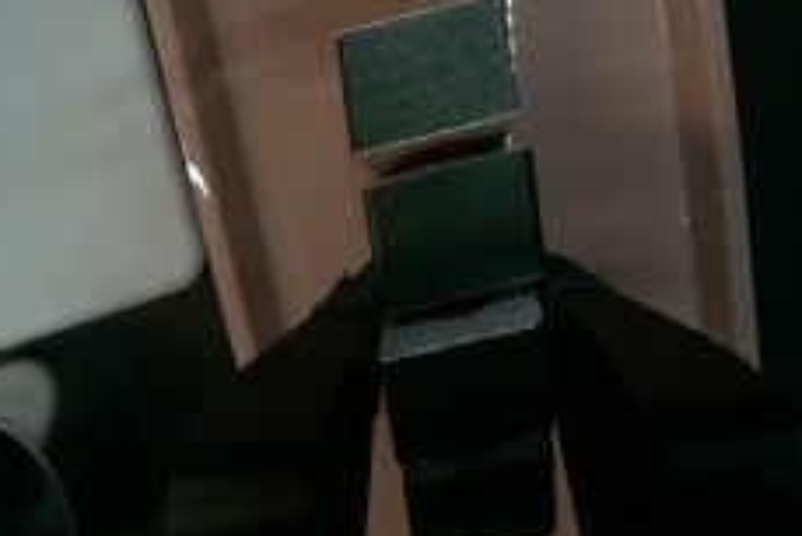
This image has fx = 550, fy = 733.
Work out which of the pink tray and the sushi roll is closer to the camera.
1: the pink tray 2: the sushi roll
2
The sushi roll — how long is it?
1: 5 cm 2: 3 cm
2
